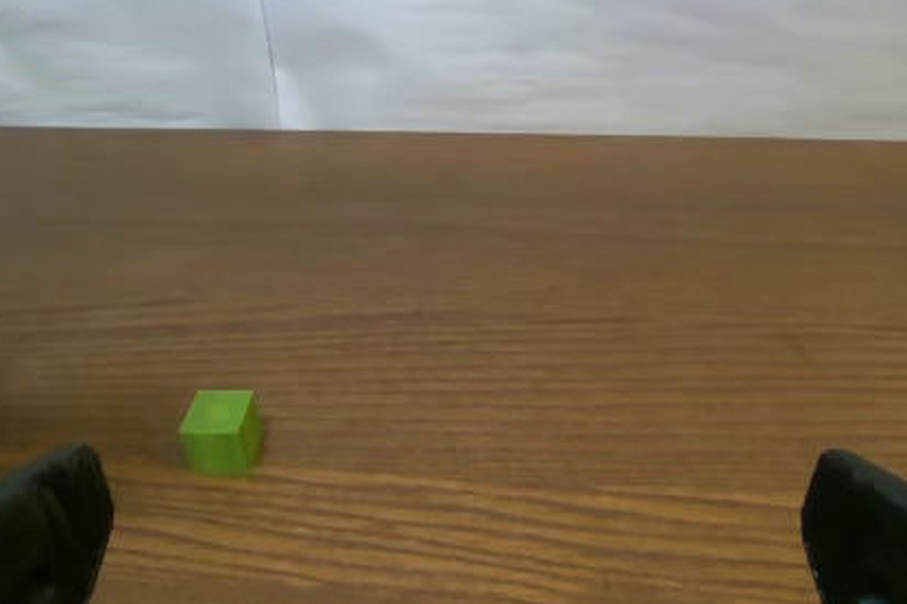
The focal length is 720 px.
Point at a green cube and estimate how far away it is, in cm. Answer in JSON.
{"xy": [221, 430], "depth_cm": 30.5}
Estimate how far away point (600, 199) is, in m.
0.52
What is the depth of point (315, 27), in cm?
60.9
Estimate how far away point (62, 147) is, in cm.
63.6
